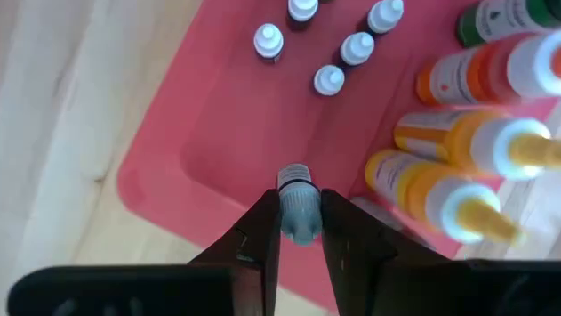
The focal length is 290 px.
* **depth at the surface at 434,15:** 207 millimetres
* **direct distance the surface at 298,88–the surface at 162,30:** 105 millimetres
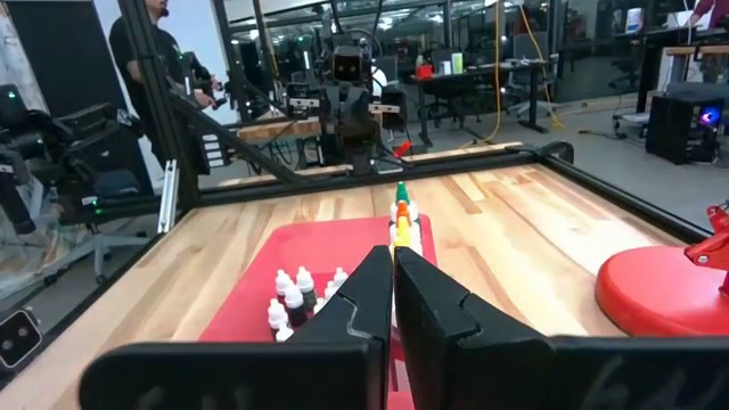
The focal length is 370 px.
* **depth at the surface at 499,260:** 444 millimetres
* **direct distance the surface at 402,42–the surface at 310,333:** 4776 millimetres
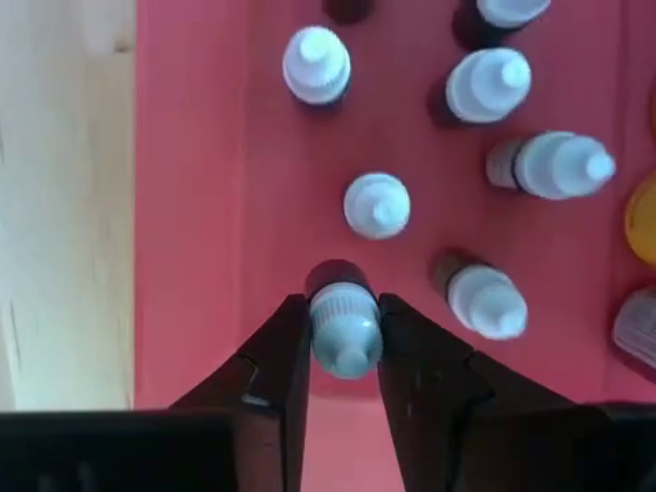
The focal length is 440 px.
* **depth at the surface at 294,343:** 78 millimetres
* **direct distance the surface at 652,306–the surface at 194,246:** 151 millimetres
